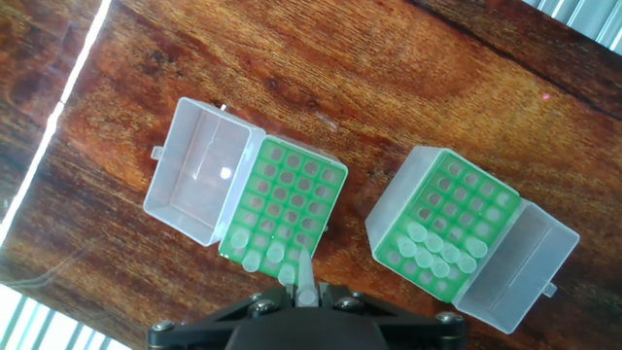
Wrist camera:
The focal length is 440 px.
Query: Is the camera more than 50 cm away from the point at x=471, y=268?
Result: no
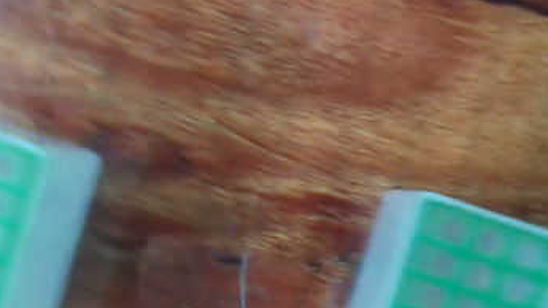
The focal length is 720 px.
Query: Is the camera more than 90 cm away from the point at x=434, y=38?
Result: no
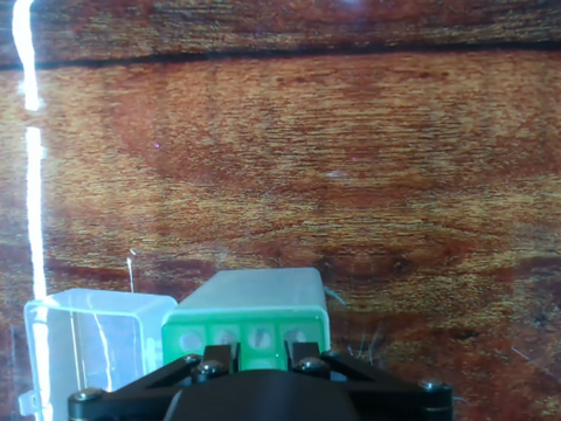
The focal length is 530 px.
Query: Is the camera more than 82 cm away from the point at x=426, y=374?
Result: no
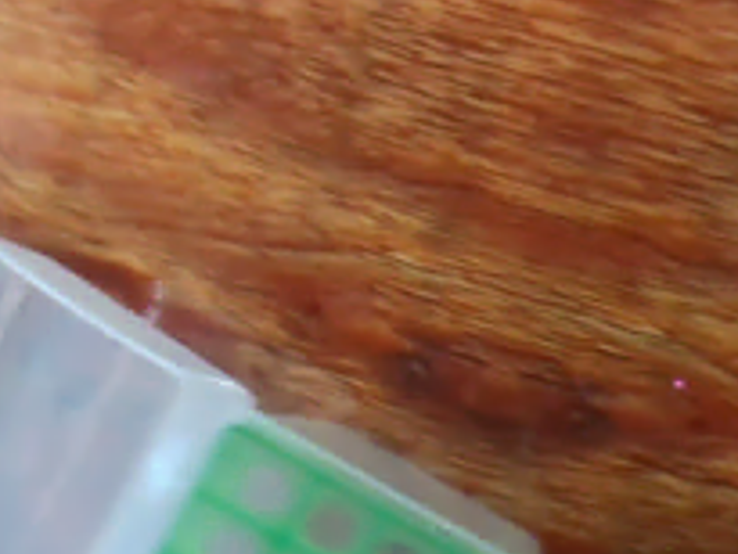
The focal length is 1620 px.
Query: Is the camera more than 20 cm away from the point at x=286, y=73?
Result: yes
